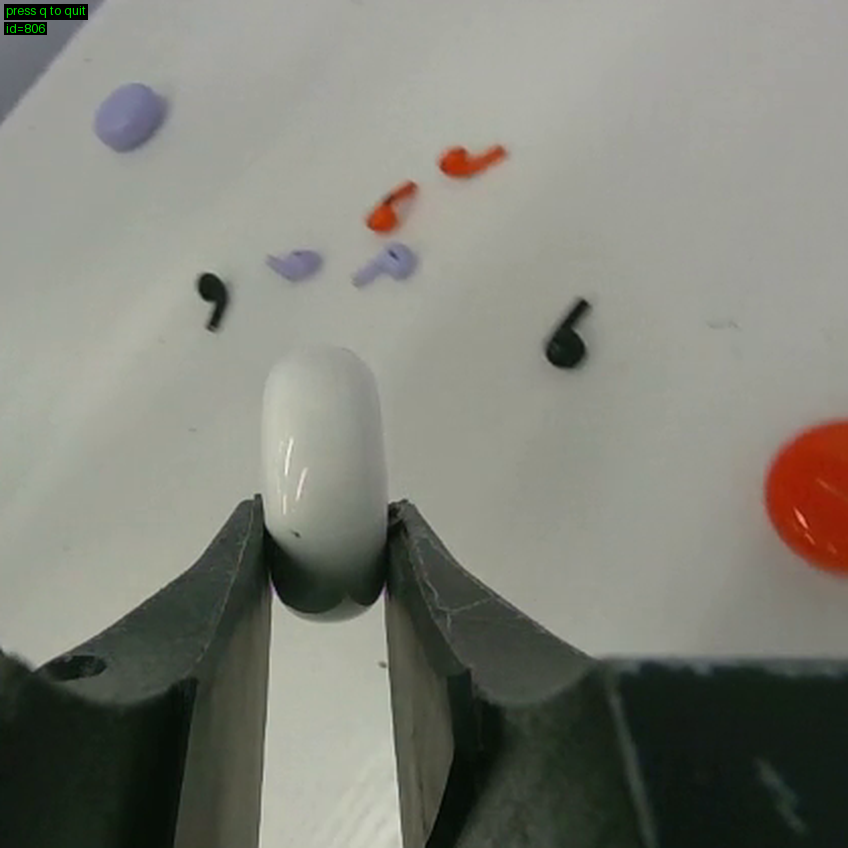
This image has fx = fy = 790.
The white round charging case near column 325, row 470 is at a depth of 12.5 cm.
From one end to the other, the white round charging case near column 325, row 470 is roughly 4.6 cm.
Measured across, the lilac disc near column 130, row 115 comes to 4.9 cm.
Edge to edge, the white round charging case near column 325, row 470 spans 2.0 cm.
